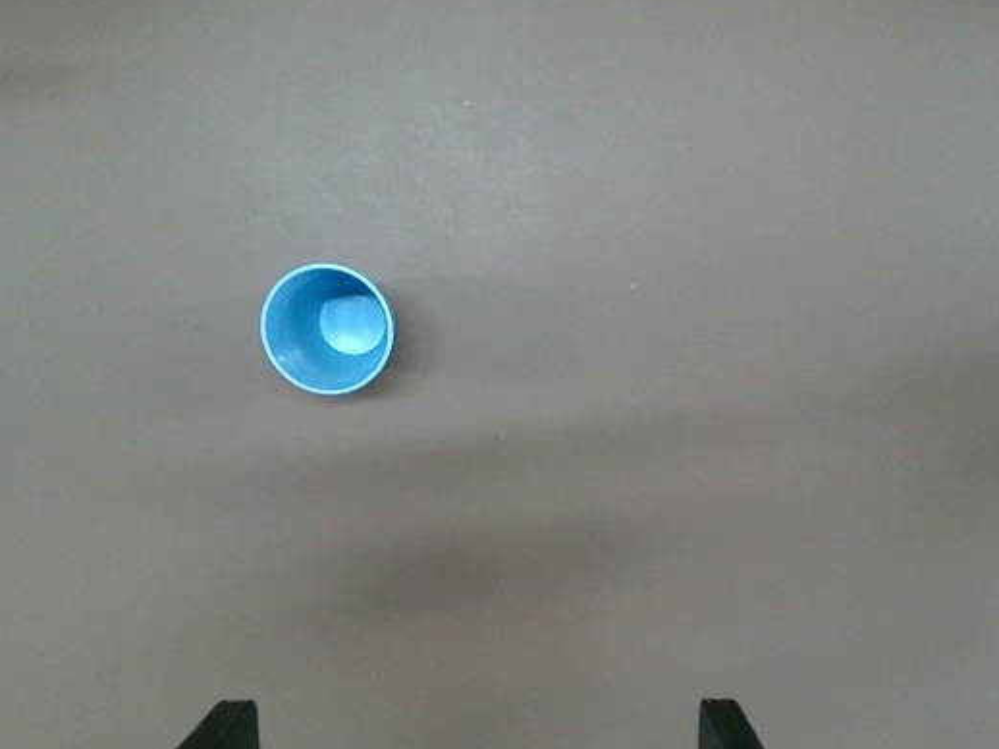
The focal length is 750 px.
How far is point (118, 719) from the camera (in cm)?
60.0
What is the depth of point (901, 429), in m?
0.60
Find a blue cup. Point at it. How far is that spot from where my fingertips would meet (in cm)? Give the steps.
Where the fingertips would meet: pixel (481, 715), depth: about 16.4 cm
Blue cup: pixel (326, 331), depth: about 54.4 cm
Forward = object depth - fingertip depth = 54.4 - 16.4 = 38.0 cm
Right of the fingertips: about -13.6 cm
Down from the fingertips: about -13.6 cm
Distance = sqrt(forward^2 + right^2 + down^2) = sqrt(38.0^2 + (-13.6)^2 + (-13.6)^2) = 42.6 cm
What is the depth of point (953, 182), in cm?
56.0
